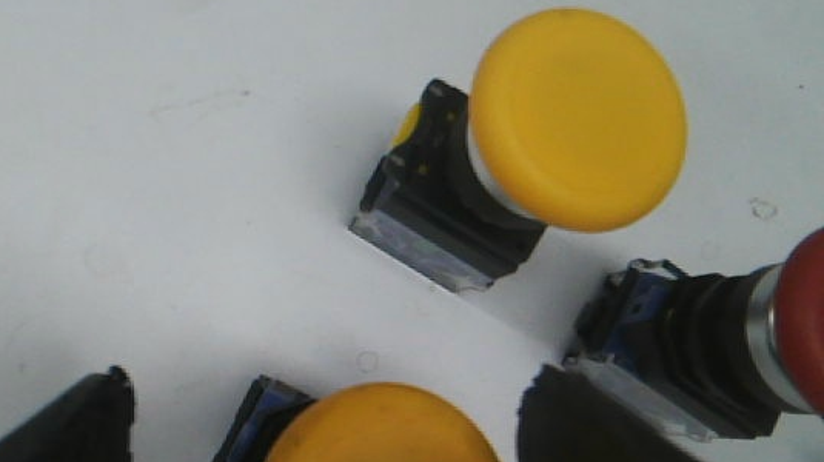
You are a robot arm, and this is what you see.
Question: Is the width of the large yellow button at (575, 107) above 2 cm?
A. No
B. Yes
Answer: B.

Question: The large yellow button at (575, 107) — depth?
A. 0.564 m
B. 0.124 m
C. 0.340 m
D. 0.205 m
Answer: B.

